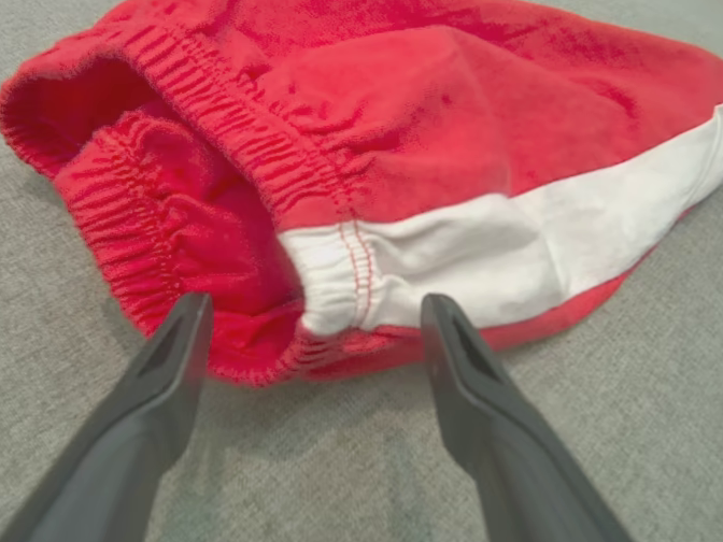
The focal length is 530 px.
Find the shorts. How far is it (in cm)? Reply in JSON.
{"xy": [366, 105], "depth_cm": 12.3}
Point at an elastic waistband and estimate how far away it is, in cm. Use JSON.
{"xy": [213, 105], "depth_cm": 11.9}
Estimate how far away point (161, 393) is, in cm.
8.1
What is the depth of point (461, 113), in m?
0.137
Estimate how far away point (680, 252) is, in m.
0.215
